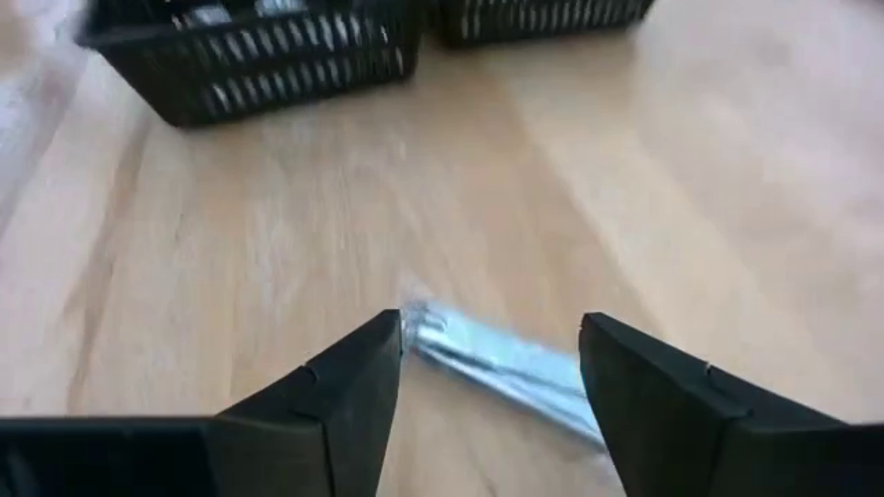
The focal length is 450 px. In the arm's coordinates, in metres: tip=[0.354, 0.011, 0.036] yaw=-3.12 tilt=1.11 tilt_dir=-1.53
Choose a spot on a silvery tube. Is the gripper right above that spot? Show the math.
Silvery tube: pixel (506, 369)
Going straight down, the gripper lands at: (484, 389)
Error right in the picture ≈ 0.007 m
Error up in the picture ≈ 0.006 m
Picture right, in the arm's axes = (cos(yaw), sin(yaw)) = (cos(-3.12), sin(-3.12)) = (-1.000, -0.022)
Picture up, in the arm's axes = (-sin(yaw), cos(yaw)) = (0.022, -1.000)
Move = error right · picture right + error up · picture up = 0.007 · (-1.000, -0.022) + 0.006 · (0.022, -1.000) = (-0.007, -0.006) m
New position = tip + move = (0.354, 0.011) + (-0.007, -0.006) = (0.347, 0.005) m
Distance to move = √((-0.007)² + (-0.006)²) = 0.009 m
Lined up (within 0.02 m)? 0.009 < 0.02, so yes
